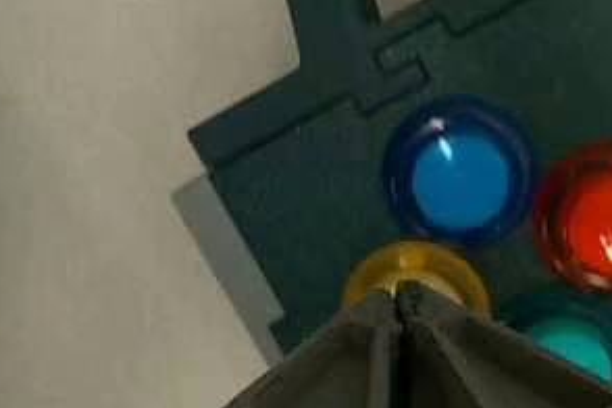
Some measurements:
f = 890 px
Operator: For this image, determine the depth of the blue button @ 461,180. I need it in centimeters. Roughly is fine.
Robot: Estimated at 19 centimeters.
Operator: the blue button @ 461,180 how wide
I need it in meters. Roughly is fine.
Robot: Roughly 0.03 meters.
